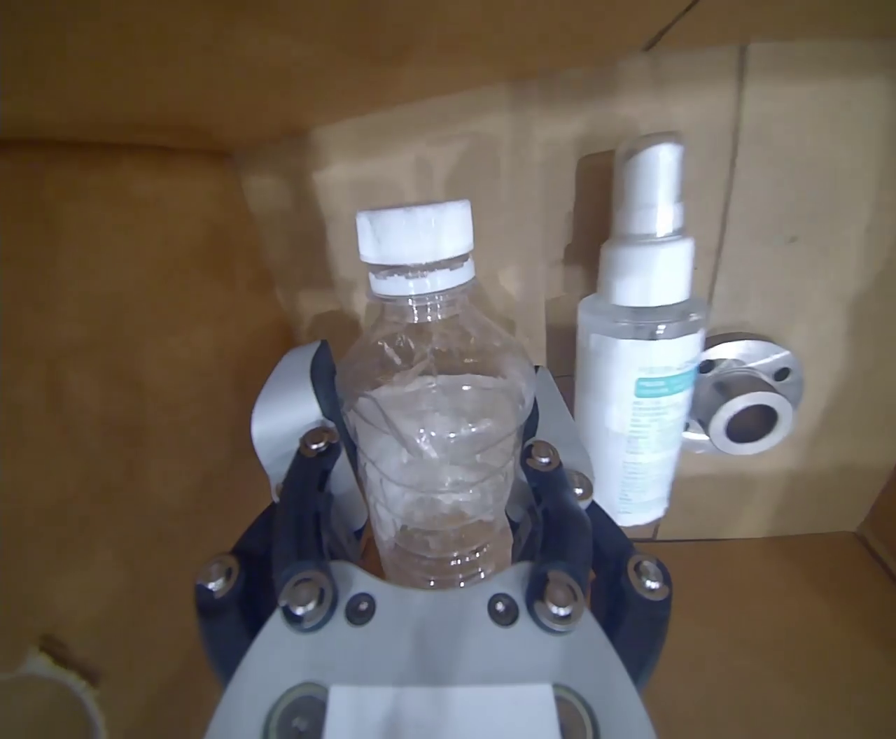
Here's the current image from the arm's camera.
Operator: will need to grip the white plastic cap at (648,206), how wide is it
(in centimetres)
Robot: 1.8
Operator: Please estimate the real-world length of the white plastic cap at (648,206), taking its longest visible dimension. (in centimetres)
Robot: 2.8
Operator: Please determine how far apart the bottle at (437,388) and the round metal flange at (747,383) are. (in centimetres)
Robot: 12.1
